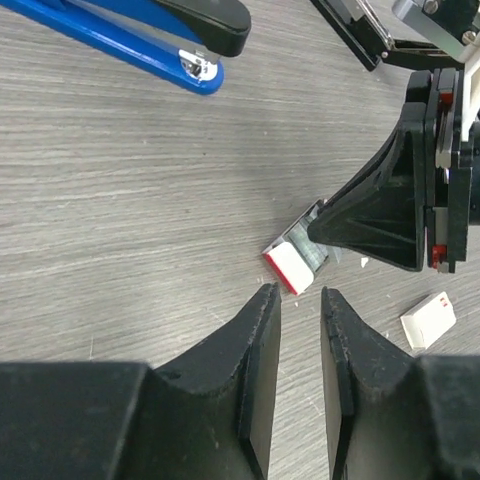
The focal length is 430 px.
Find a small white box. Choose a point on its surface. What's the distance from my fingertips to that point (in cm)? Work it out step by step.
Where the fingertips would meet: pixel (298, 294), depth ≈ 14.9 cm
Small white box: pixel (428, 320), depth ≈ 36.9 cm
Ahead = object depth − fingertip depth = 36.9 − 14.9 = 22.0 cm
Right of the fingertips ≈ 10.8 cm
Down from the fingertips ≈ 4.9 cm
Straight-line distance = √(ahead² + right² + down²) = √(22.0² + 10.8² + 4.9²) = 25.0 cm
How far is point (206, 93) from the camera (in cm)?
30.1
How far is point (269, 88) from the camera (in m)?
0.34
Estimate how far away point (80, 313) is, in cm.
21.8
